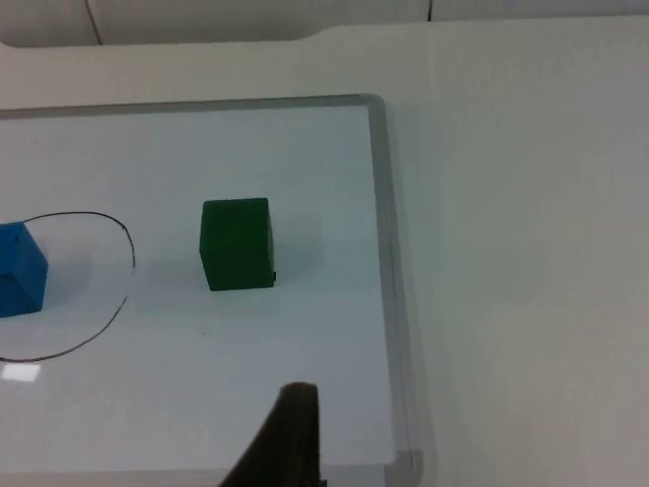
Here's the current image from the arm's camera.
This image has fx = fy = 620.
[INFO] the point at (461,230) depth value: 19.6 in
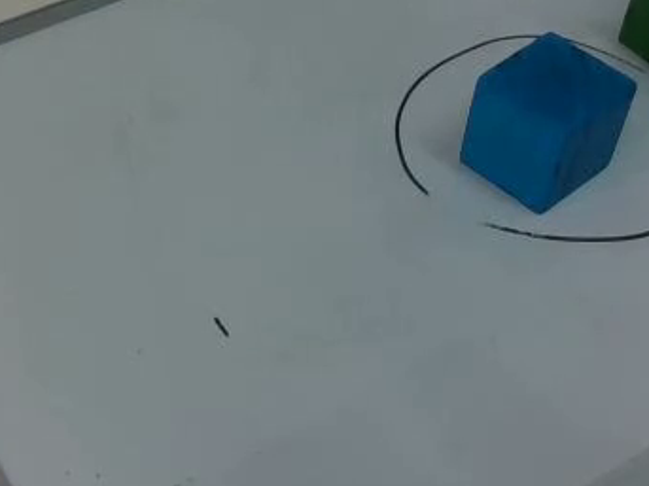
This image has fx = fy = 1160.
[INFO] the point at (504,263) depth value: 20.1 in
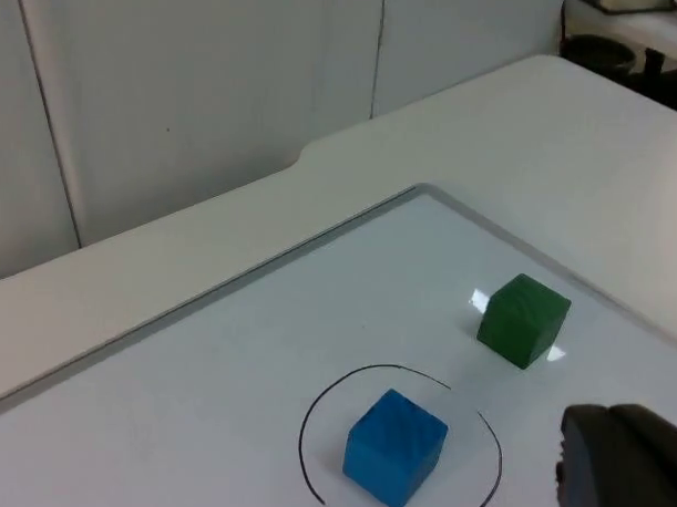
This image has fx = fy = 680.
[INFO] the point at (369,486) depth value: 18.3 in
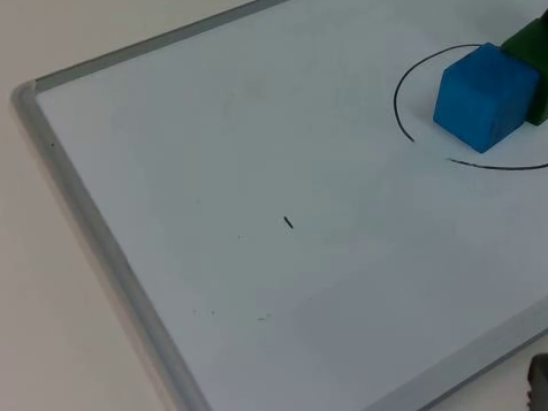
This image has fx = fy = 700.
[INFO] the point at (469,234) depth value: 18.6 in
